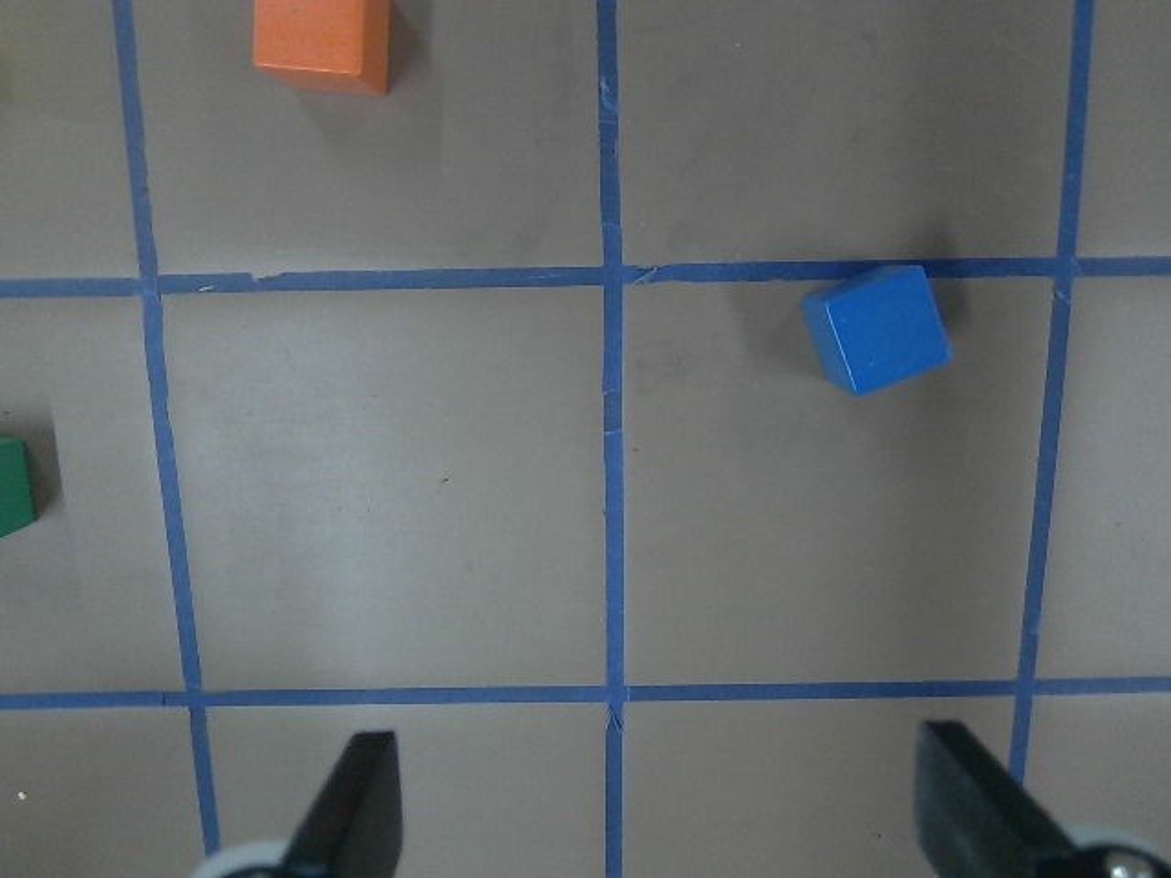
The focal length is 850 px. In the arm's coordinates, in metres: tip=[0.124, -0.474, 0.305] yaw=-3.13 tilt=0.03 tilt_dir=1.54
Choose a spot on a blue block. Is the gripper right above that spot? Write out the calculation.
Blue block: pixel (875, 324)
Spot straight below the gripper: (616, 475)
Gap right in the picture ≈ 0.121 m
Gap up in the picture ≈ 0.078 m
Picture right, in the arm's axes = (cos(yaw), sin(yaw)) = (cos(-3.13), sin(-3.13)) = (-1.000, -0.012)
Picture up, in the arm's axes = (-sin(yaw), cos(yaw)) = (0.012, -1.000)
Move = gap right × picture right + gap up × picture up = 0.121 × (-1.000, -0.012) + 0.078 × (0.012, -1.000) = (-0.120, -0.079) m
Target = tip + move = (0.124, -0.474) + (-0.120, -0.079) = (0.004, -0.553) m
Length of the move = √((-0.120)² + (-0.079)²) = 0.144 m
Lined up (within 0.02 m)? 0.144 ≥ 0.02, so no
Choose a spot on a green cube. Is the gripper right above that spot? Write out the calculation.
Green cube: pixel (19, 513)
Spot straight below the gripper: (616, 475)
Gap right in the picture ≈ -0.322 m
Gap up in the picture ≈ -0.010 m
Picture right, in the arm's axes = (cos(yaw), sin(yaw)) = (cos(-3.13), sin(-3.13)) = (-1.000, -0.012)
Picture up, in the arm's axes = (-sin(yaw), cos(yaw)) = (0.012, -1.000)
Move = gap right × picture right + gap up × picture up = -0.322 × (-1.000, -0.012) + (-0.010) × (0.012, -1.000) = (0.322, 0.014) m
Target = tip + move = (0.124, -0.474) + (0.322, 0.014) = (0.446, -0.460) m
Length of the move = √(0.322² + 0.014²) = 0.322 m
Lined up (within 0.02 m)? 0.322 ≥ 0.02, so no
